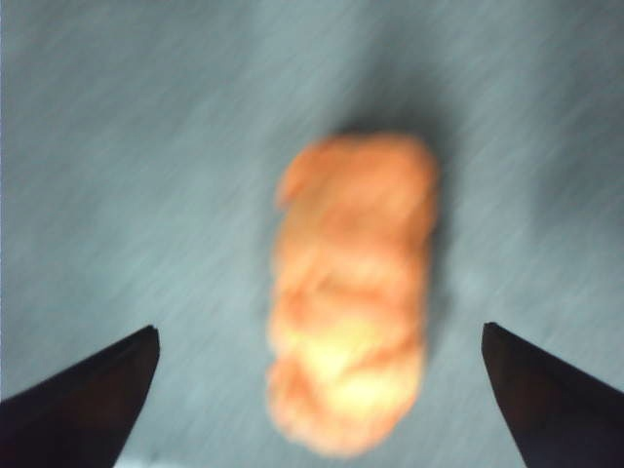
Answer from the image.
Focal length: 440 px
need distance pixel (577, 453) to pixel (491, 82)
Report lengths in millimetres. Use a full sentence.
The Euclidean distance from pixel (577, 453) to pixel (491, 82) measures 124 mm.

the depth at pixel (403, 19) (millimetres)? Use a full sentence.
The camera sees pixel (403, 19) at a depth of 167 mm.

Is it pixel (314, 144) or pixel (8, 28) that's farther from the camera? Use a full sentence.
In this photo, of pixel (314, 144) and pixel (8, 28), the more distant one is pixel (8, 28).

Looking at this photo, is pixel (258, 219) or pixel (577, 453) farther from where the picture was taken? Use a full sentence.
Of the pair pixel (258, 219) and pixel (577, 453), the one farther out is pixel (258, 219).

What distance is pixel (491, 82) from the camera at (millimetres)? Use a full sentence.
Relative to the camera, pixel (491, 82) sits at a depth of 160 mm.

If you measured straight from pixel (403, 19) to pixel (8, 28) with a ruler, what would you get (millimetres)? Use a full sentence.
The estimated distance from pixel (8, 28) to pixel (403, 19) is 202 mm.

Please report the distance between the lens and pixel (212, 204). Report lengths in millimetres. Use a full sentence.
Seen from the camera, pixel (212, 204) lies at a depth of 202 mm.

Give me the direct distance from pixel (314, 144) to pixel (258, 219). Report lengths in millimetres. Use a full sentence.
Pixel (258, 219) lies at a distance from pixel (314, 144) of about 42 mm.

